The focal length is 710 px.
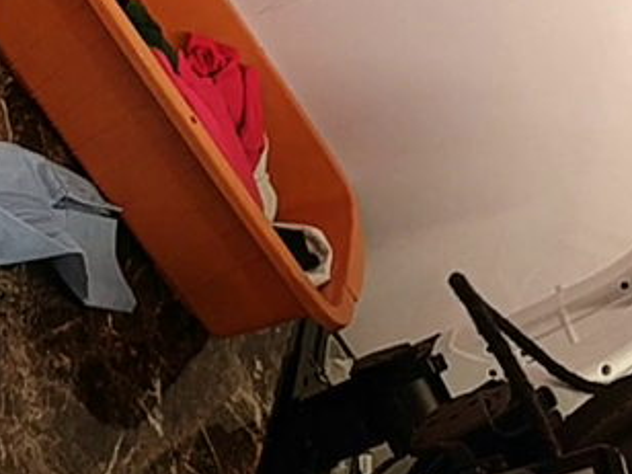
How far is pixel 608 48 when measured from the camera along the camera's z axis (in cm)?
65.5

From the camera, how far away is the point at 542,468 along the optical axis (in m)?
0.21

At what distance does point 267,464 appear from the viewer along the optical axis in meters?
0.52

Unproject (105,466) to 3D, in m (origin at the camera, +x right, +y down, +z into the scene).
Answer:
(-0.117, 0.127, 0.365)

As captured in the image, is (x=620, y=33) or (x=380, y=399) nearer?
(x=380, y=399)

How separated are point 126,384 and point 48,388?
2.76 inches

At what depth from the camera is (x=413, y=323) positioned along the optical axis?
80.6cm

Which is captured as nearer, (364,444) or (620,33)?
(364,444)

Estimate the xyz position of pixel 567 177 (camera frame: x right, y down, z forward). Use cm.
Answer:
(26.6, -6.5, 71.5)

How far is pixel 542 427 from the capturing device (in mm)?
292

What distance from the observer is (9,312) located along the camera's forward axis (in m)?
0.36

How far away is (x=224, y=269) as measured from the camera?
1.610ft

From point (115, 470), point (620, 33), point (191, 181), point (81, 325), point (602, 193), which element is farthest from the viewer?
point (602, 193)

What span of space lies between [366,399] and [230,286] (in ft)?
0.49

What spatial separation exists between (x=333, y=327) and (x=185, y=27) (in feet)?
1.13

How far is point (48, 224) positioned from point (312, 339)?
393 mm

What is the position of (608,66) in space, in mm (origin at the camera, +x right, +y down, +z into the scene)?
(297, -175, 662)

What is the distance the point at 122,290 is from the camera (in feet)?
1.50

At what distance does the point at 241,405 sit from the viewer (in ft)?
1.76

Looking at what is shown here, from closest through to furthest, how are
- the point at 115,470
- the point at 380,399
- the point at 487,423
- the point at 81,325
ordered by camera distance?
the point at 487,423 < the point at 115,470 < the point at 81,325 < the point at 380,399

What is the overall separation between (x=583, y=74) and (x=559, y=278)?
0.23 m

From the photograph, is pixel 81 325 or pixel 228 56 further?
pixel 228 56

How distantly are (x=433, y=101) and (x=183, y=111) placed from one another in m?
0.34
